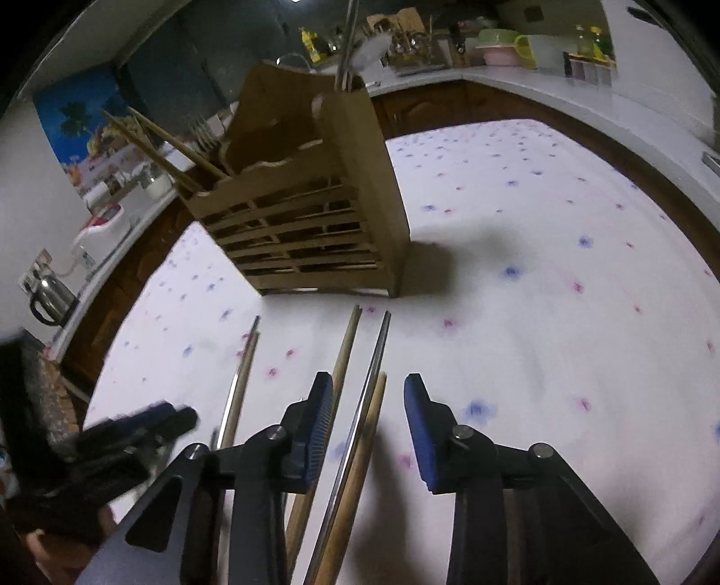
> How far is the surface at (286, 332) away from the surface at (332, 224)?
9.3 cm
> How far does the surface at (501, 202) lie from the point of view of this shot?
22.0 cm
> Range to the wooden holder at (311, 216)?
15.8 cm
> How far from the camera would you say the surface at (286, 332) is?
20.8 cm
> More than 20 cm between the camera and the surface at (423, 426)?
no
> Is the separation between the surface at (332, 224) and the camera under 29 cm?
yes
